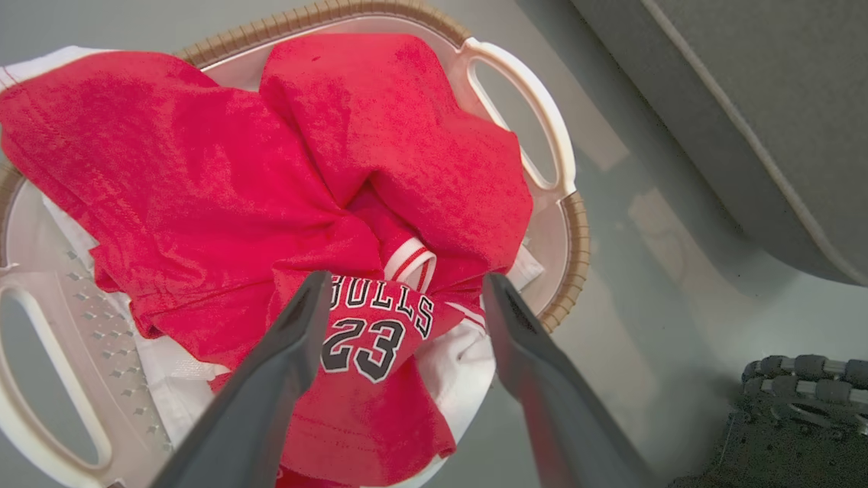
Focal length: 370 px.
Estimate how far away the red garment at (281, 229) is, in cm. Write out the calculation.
Real span ≈ 22.8 cm
Endpoints: (145, 335), (453, 97)
Span in pixels = √((453 − 145)² + (335 − 97)²) = 389 px
Distance = focal length × real span ÷ span in pixels = 370 × 22.8 ÷ 389 = 21.7 cm
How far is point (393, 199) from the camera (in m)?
0.203
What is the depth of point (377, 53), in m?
0.209
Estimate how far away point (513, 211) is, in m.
0.212
